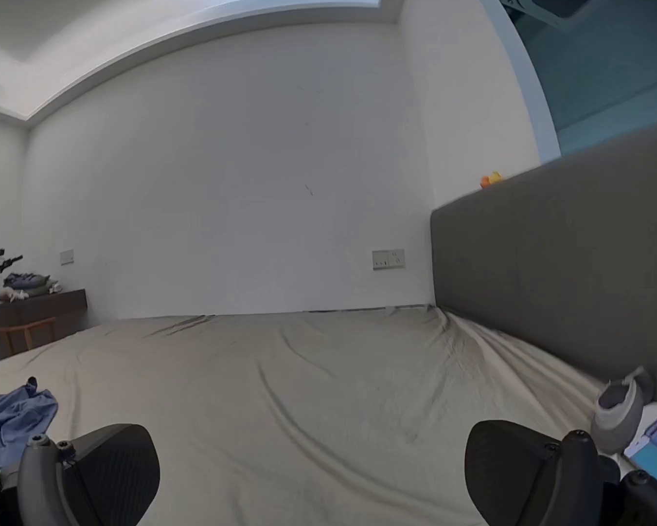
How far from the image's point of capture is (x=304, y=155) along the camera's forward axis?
1431 mm

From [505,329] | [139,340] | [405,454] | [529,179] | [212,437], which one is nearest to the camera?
[405,454]

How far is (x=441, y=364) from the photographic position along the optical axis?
633 millimetres

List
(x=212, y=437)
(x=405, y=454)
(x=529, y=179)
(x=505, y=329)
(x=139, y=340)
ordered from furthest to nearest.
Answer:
1. (x=139, y=340)
2. (x=505, y=329)
3. (x=529, y=179)
4. (x=212, y=437)
5. (x=405, y=454)

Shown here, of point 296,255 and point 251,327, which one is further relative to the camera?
point 296,255

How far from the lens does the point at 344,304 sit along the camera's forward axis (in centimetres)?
144.3

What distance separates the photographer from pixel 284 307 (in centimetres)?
143.8

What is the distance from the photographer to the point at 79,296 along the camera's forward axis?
1.356 m

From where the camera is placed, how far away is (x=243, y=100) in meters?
1.416

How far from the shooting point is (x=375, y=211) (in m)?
1.441

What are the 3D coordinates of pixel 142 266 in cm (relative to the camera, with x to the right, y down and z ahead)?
(-111.6, -0.3, 141.5)

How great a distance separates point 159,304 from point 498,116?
6.153ft

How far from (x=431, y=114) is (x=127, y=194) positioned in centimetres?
183.0

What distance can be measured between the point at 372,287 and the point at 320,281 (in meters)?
0.274

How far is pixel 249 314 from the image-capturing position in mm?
1432

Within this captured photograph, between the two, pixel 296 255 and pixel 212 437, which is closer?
pixel 212 437

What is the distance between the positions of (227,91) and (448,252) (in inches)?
60.40

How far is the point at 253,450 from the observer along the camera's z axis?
0.345 metres

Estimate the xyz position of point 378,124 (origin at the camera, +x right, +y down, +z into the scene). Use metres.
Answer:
(0.283, -0.784, 1.432)

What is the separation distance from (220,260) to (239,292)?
20.2 cm

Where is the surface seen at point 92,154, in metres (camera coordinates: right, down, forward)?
(-1.632, -0.834, 1.384)

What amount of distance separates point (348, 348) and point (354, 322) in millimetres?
321
